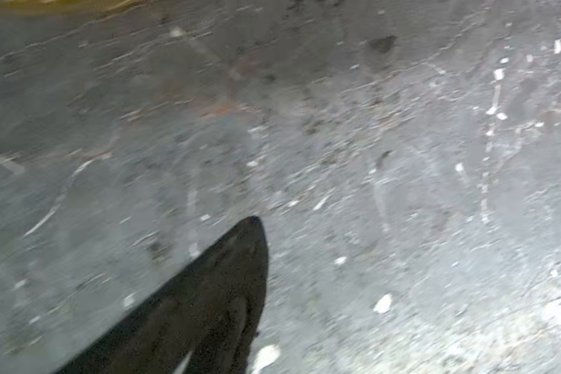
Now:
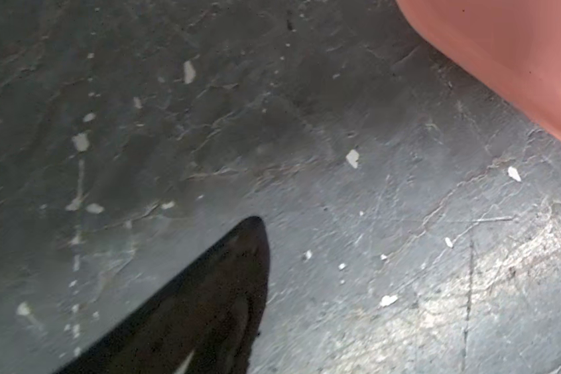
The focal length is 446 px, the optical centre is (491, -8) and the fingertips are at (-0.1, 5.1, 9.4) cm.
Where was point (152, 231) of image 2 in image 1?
[530, 138]
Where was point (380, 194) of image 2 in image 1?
out of view
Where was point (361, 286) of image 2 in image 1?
out of view
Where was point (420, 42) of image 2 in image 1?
out of view
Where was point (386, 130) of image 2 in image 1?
out of view
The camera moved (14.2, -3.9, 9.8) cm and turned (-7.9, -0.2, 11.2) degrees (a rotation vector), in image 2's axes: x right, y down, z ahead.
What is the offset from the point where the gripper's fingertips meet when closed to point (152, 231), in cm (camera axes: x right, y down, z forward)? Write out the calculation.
Match in image 1: (530, 138)
Lens distortion: small
Without the rotation = (530, 138) rotated by (7.9, 0.2, -11.2) degrees = (551, 63)
Shift in x = 551 - 152 = 399 px
Pixels from centre = 551 - 491 = 60 px
Depth = (focal length * move right - pixels from centre * move ahead) / shift = (446 * 14.2 - 60 * 9.8) / 399 = (6333.2 - 588) / 399 = 5745.2 / 399 = 14.4 cm
Right of the camera ≈ -10.9 cm
Down from the camera ≈ 7.2 cm
Offset = (right, down, depth) - fingertips = (-10.9, 7.2, 14.4) - (-0.1, 5.1, 9.4) = (-10.8, 2.1, 5.0) cm
Between the fingers? no
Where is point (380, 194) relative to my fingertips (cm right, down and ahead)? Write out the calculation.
Match in image 1: out of view, so can't triangulate
Depth ≈ 15.8 cm
Right of the camera ≈ -3.9 cm
Down from the camera ≈ 6.7 cm
Offset = (right, down, depth) - fingertips = (-3.9, 6.7, 15.8) - (-0.1, 5.1, 9.4) = (-3.8, 1.6, 6.4) cm
Between the fingers? no
